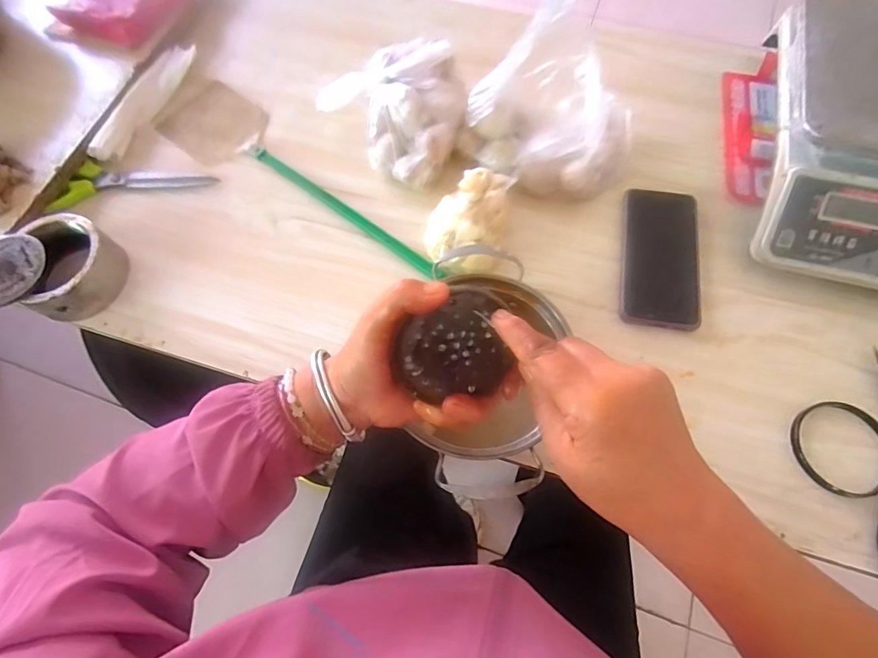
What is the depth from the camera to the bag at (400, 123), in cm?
55.8
